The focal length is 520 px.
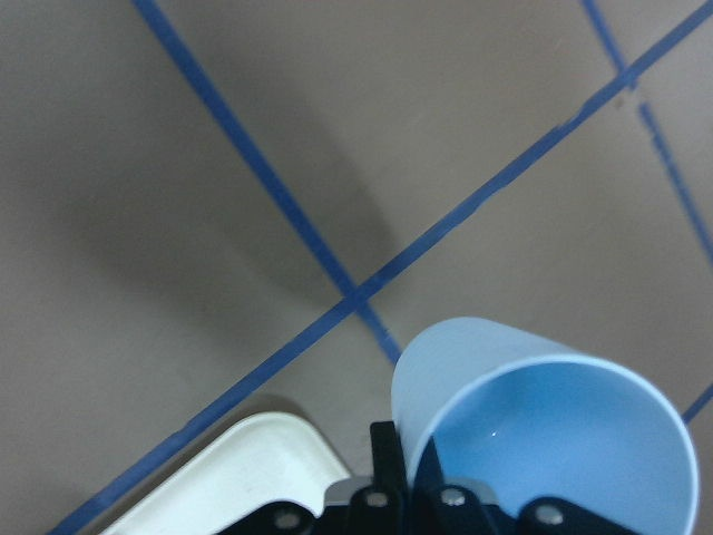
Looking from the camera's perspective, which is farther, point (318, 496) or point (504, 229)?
point (504, 229)

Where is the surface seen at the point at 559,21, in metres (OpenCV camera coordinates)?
(0.132, -0.164, 0.341)

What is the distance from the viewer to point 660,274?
38.0 cm

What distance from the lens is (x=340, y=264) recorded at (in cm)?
30.7

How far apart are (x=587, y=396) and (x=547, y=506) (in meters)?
0.068

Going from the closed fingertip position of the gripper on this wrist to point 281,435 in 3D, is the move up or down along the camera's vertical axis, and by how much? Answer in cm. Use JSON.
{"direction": "down", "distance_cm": 3.8}

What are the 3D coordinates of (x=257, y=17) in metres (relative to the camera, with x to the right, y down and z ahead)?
(-0.056, -0.139, 0.284)

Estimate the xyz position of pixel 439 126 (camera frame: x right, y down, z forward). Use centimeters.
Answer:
(5.0, -8.9, 32.1)

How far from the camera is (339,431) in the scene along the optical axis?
31.3 cm

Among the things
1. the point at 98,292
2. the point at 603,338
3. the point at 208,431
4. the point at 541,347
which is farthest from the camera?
the point at 603,338

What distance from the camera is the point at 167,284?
0.279 m

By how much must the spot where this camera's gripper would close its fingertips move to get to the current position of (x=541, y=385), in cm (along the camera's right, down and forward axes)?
(5.4, -1.5, 2.8)

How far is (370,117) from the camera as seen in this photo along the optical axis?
30.7 centimetres

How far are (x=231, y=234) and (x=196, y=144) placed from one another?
52mm

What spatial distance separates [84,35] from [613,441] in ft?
0.963

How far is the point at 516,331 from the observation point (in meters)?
0.184

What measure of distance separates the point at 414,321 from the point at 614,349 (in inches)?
6.24

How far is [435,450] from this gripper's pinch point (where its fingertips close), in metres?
0.025

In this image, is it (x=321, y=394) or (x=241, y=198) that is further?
(x=321, y=394)

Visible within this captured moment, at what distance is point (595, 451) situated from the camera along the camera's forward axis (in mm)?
161

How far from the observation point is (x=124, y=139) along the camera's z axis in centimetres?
26.8

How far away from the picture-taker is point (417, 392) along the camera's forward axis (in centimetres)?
15.2

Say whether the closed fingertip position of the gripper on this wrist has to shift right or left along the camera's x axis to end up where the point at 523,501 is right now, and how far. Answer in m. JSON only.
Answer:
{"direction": "right", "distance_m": 0.044}

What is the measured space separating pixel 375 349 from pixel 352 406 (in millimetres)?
37

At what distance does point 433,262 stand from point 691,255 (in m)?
0.213

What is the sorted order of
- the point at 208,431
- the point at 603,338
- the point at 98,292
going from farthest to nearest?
the point at 603,338 > the point at 208,431 > the point at 98,292
